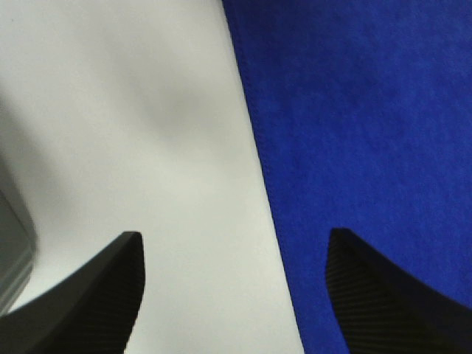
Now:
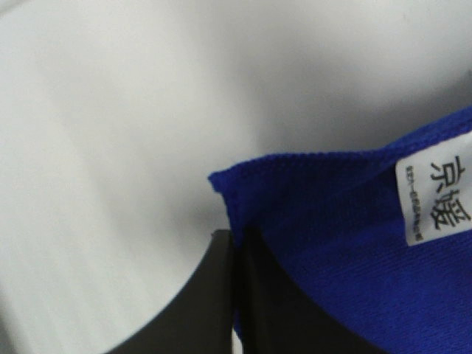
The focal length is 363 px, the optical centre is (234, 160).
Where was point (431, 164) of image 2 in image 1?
out of view
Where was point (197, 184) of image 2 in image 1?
out of view
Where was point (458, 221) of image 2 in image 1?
out of view
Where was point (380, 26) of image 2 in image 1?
out of view
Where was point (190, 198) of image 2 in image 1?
out of view
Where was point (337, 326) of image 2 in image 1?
on the gripper
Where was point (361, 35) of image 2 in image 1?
out of view
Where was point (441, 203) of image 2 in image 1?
out of view
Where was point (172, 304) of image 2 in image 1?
on the gripper
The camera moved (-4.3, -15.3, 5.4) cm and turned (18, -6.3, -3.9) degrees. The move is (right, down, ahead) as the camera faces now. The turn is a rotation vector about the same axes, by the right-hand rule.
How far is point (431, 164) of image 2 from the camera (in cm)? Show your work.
In image 1: out of view, so can't triangulate
Depth by eye ≈ 13.3 cm
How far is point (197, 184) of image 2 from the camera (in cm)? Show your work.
In image 1: out of view, so can't triangulate
Depth by eye ≈ 18.0 cm
